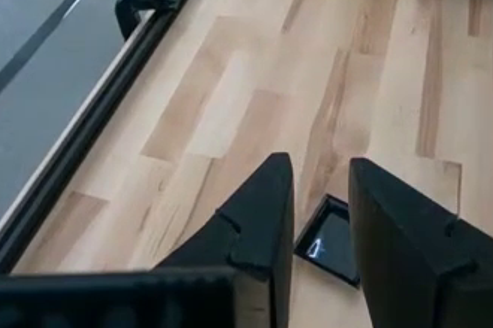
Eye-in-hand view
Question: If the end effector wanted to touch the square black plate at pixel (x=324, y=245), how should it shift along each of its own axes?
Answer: Right 0.026 m, down 0.201 m and forward 0.237 m.

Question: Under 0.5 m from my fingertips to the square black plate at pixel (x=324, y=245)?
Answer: Yep.

